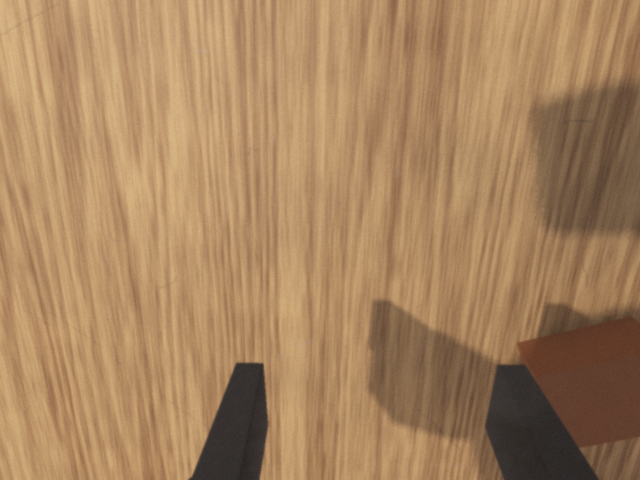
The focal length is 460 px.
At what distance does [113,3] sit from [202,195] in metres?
0.06

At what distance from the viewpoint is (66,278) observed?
17.0 cm

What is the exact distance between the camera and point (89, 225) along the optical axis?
162 millimetres

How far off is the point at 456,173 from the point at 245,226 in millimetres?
71

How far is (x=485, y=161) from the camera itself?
0.466 ft

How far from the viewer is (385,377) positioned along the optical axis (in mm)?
173

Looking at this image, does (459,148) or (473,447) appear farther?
(473,447)

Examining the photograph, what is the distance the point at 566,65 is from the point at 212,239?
121 millimetres

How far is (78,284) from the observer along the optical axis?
171mm

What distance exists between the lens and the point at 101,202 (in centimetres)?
15.9

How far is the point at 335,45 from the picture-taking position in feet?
0.44

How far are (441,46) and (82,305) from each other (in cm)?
15.2

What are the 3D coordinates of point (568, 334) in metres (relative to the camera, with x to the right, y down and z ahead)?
(0.085, 0.032, 0.157)

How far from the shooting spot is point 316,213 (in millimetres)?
153

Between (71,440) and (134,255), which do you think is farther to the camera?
(71,440)

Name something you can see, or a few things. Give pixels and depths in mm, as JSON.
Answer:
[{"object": "block", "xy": [604, 380], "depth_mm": 143}]

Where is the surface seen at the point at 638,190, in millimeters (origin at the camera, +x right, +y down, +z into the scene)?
(98, -15, 141)

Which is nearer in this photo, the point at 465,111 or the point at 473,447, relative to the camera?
the point at 465,111
